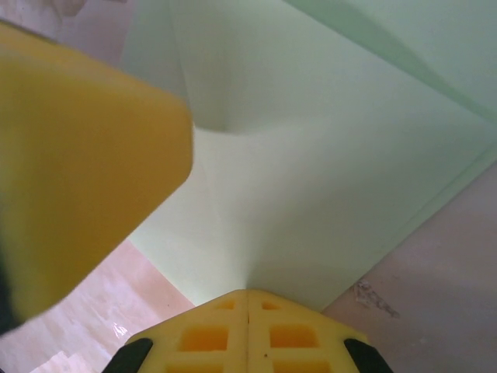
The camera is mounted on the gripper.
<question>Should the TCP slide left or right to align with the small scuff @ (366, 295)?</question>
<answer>Right</answer>
